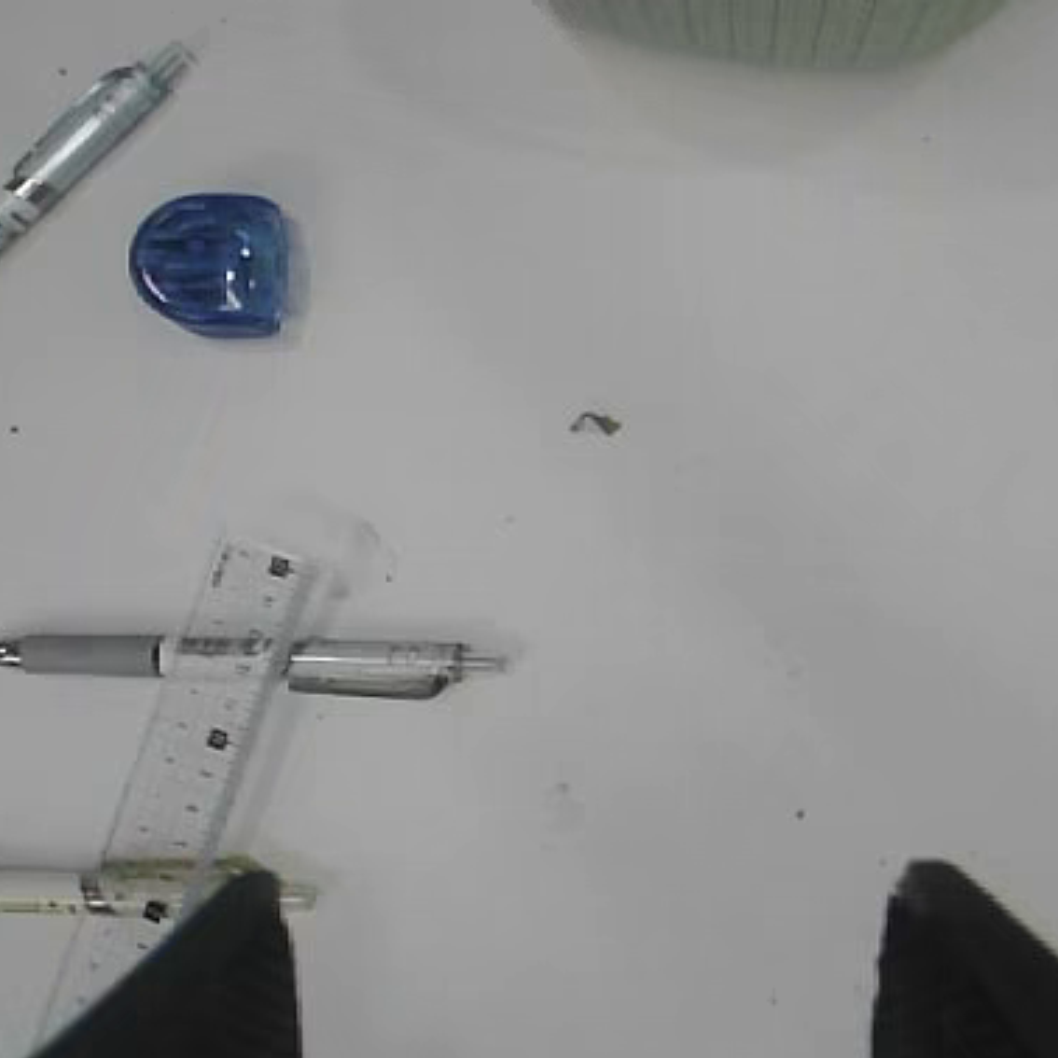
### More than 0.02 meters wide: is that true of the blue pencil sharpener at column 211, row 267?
yes

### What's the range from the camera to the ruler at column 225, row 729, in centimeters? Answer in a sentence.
The distance between the lens and the ruler at column 225, row 729 is 37.7 centimeters.

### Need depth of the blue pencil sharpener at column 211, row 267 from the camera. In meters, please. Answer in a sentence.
The camera is separated from the blue pencil sharpener at column 211, row 267 by 0.375 meters.

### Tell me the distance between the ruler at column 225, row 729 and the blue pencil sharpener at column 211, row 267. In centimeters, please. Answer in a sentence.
Taking depth into account, the ruler at column 225, row 729 and the blue pencil sharpener at column 211, row 267 are 12.6 centimeters apart.

